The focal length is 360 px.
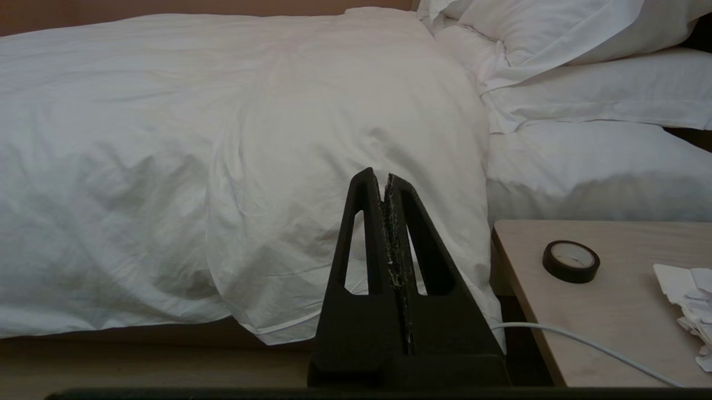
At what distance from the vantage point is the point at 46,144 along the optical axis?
545 mm

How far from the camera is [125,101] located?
61.9 centimetres

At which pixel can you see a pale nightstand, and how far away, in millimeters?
[601,300], 361 millimeters

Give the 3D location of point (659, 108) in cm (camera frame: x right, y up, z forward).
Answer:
(48.8, 14.8, 57.8)

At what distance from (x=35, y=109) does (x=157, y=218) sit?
0.998 feet

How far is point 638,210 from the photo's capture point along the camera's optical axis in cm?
51.2

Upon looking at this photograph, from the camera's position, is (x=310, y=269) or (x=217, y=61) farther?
(x=217, y=61)

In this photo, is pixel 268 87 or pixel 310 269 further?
pixel 268 87

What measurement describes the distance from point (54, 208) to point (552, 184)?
2.367 ft

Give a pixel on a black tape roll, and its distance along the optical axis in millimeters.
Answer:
(570, 261), 392 millimeters

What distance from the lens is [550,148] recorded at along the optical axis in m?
0.54

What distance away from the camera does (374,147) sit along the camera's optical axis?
44.8 centimetres

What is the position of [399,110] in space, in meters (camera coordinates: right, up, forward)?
(0.055, 0.117, 0.476)

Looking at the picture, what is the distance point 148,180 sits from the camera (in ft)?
1.73

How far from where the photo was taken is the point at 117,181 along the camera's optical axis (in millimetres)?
532

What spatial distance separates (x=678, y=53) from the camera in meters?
0.59

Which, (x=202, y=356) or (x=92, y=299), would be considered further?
(x=202, y=356)

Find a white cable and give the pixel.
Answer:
(584, 341)

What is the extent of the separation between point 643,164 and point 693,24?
263 millimetres

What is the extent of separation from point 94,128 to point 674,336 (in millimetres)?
774
